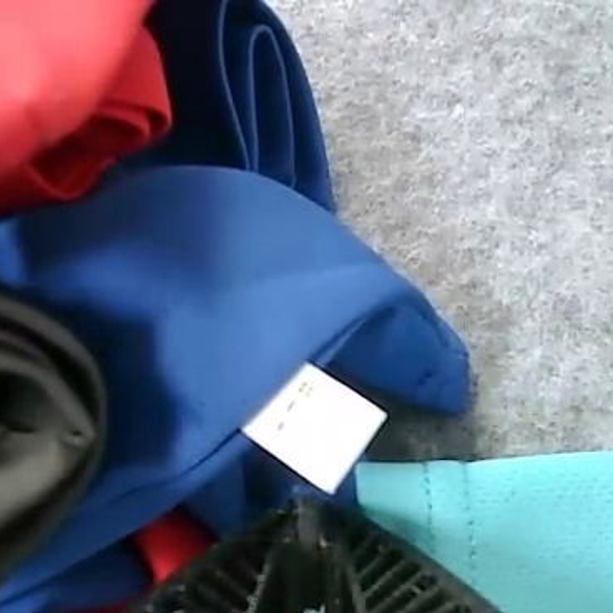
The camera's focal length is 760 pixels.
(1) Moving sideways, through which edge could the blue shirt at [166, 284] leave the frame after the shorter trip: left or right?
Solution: left
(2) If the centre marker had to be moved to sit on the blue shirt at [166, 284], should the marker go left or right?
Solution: left
